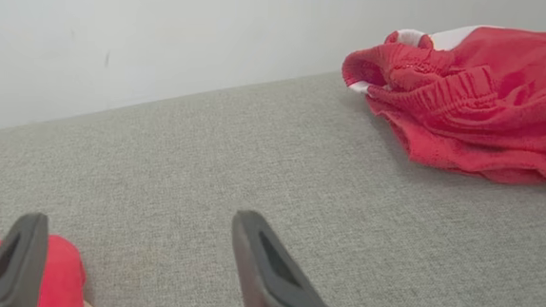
- Please compute the straight-line distance between the spot at [79, 194] and the spot at [113, 297]. Report lengths in inches.
= 3.6
- please estimate depth for the spot at [273, 193]
Report lengths in inches.
= 10.2
- Camera-wise, the spot at [135, 137] or the spot at [303, 14], which is closer?
= spot at [135, 137]
- Which is at less depth: the spot at [159, 294] or the spot at [79, 194]?
= spot at [159, 294]
- How far is the spot at [113, 297] from where the picture was taken, in inches?
= 7.8
- How far does the spot at [135, 137] sit from the spot at [303, 14], in inches?
= 11.7
